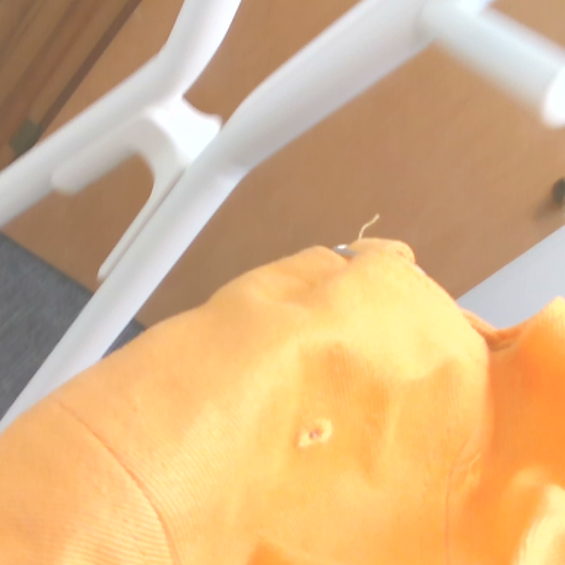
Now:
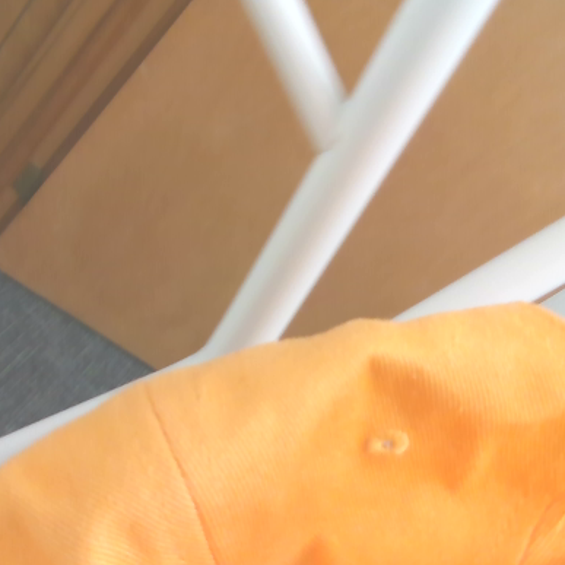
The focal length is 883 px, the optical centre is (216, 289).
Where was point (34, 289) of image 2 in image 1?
[31, 251]
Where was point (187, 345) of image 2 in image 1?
[183, 306]
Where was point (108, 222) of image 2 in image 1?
[104, 180]
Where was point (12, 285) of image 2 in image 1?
[10, 246]
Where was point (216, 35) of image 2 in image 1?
out of view
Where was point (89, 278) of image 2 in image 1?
[86, 238]
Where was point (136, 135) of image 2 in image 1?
hidden
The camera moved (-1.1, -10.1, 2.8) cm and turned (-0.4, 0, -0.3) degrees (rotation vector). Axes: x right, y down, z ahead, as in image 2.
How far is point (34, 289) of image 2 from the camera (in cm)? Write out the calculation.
Match in image 1: (31, 251)
Lens distortion: small
Without the rotation = (31, 251) rotated by (0.4, 0, 0.3) degrees = (31, 244)
Parallax in y = 244 − 289 = -45 px
Pixels from centre = 244 − 289 = -45 px
Depth = (focal length × move down − pixels from centre × move ahead) / parallax = (883 × (-10.1) − (-45) × 2.8) / (-45) = (-8918.3 − (-126)) / (-45) = -8792.3 / (-45) = 195.4 cm
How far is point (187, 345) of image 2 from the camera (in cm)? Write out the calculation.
Match in image 1: (183, 306)
Lens distortion: small
Without the rotation = (183, 306) rotated by (0.4, 0, 0.3) degrees = (183, 300)
Parallax in y = 300 − 345 = -45 px
Pixels from centre = 300 − 289 = 11 px
Depth = (focal length × move down − pixels from centre × move ahead) / parallax = (883 × (-10.1) − 11 × 2.8) / (-45) = (-8918.3 − 30.8) / (-45) = -8949.1 / (-45) = 198.9 cm
